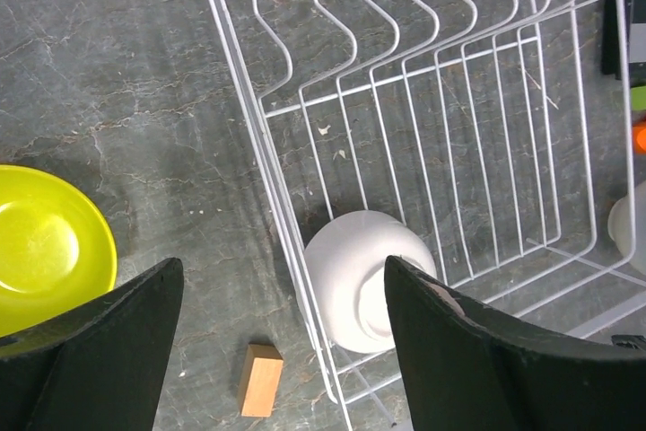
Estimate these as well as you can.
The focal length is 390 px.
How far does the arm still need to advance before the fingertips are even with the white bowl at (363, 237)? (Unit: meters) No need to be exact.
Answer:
0.08 m more.
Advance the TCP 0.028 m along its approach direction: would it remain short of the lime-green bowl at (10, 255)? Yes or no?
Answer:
yes
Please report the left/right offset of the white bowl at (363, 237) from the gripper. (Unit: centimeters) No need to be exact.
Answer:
That's 6 cm right.
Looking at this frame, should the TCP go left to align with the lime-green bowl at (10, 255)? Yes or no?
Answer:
yes
